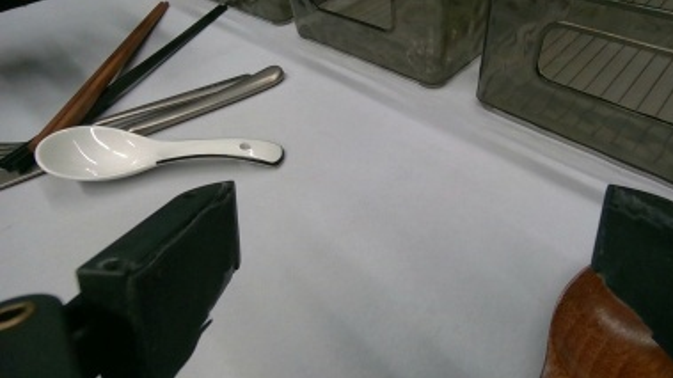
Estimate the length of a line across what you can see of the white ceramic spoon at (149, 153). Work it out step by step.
True size ~ 13.4 cm
Opposite edges: (34, 153), (283, 153)
Size in pixels = 283 - 34 = 249 px
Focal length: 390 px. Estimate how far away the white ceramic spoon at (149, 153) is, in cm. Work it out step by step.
Depth = focal length * true size / size in pixels = 390 * 13.4 / 249 = 21.0 cm
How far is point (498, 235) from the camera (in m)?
0.173
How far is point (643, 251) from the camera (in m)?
0.078
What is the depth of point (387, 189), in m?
0.198
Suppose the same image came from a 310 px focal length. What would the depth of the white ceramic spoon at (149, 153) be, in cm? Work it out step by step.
Depth = focal length * true size / size in pixels = 310 * 13.4 / 249 = 16.7 cm
